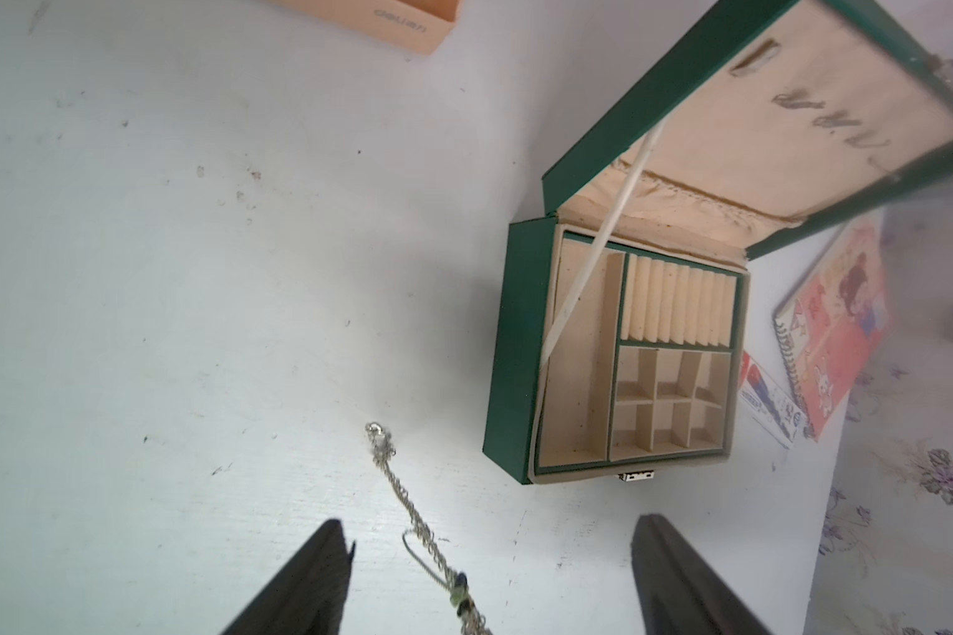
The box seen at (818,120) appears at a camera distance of 24 cm.
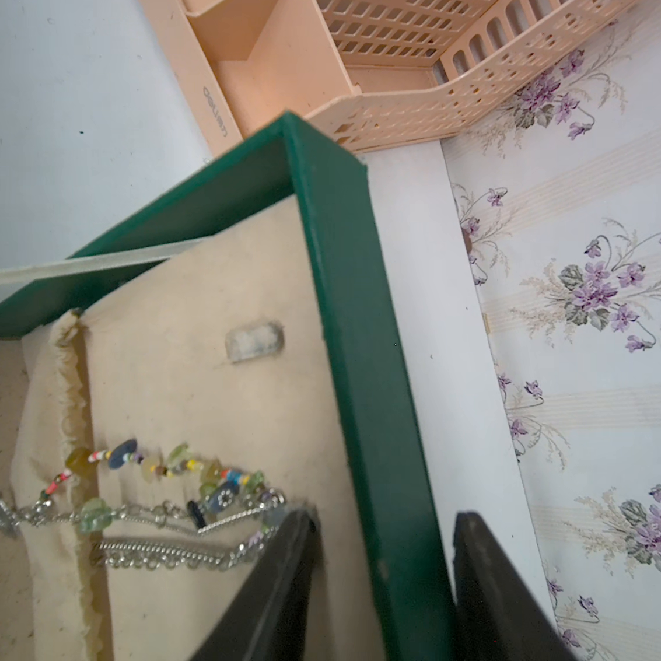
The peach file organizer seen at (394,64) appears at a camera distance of 43 cm.
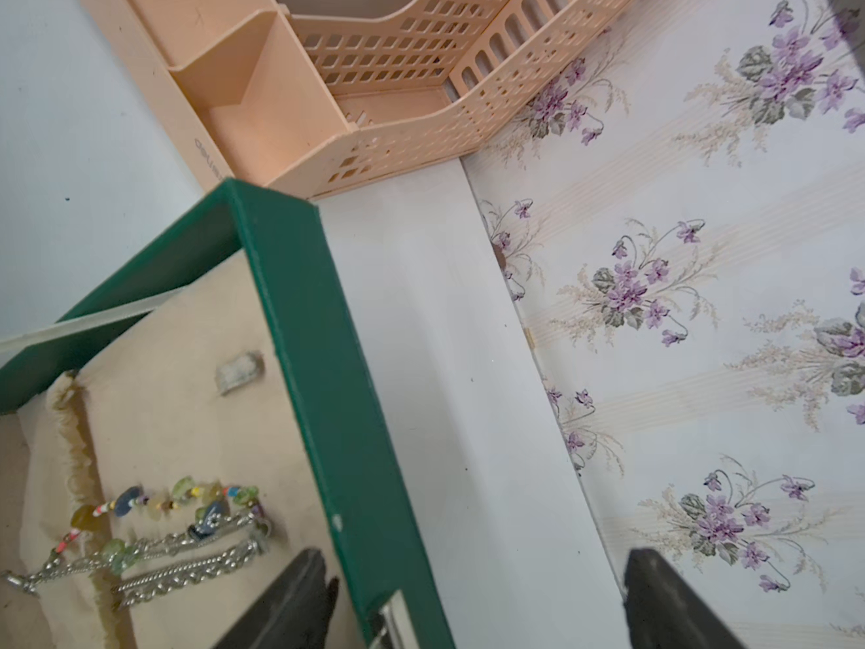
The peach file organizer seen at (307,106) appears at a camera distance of 30 cm.
